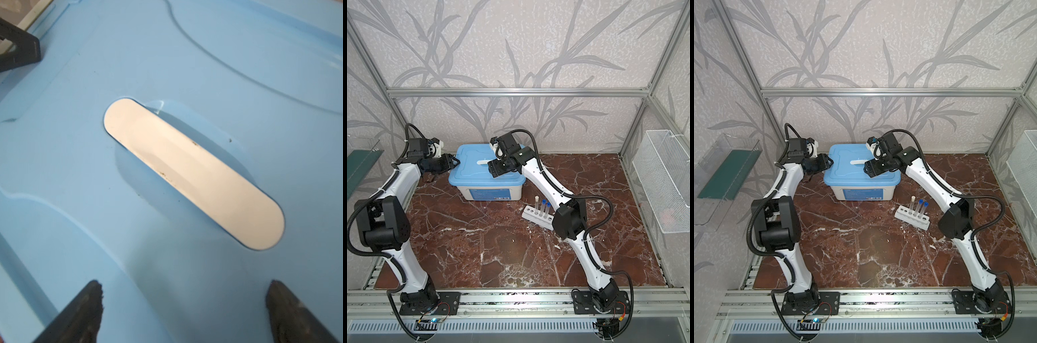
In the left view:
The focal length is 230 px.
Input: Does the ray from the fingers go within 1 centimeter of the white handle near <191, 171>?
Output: No.
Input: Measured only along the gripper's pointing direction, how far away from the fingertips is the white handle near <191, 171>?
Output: Approximately 1.5 inches.
